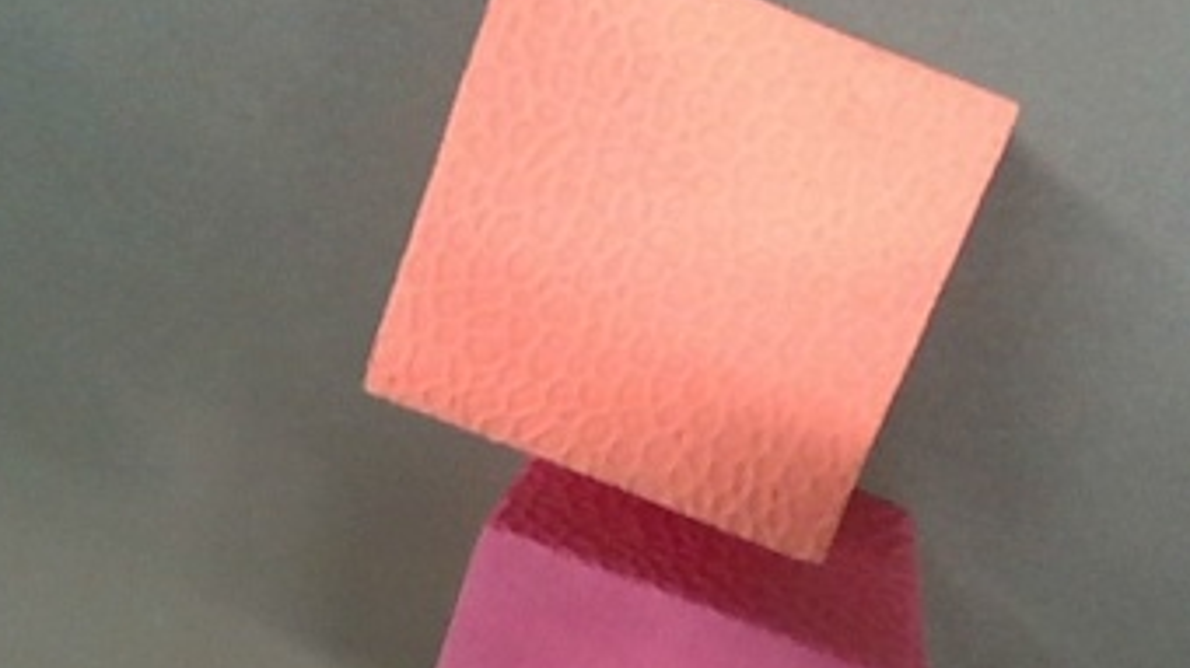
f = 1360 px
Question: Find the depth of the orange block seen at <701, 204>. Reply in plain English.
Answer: The orange block seen at <701, 204> lies at roughly 0.154 m from the camera.

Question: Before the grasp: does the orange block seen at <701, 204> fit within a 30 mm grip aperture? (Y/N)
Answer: N

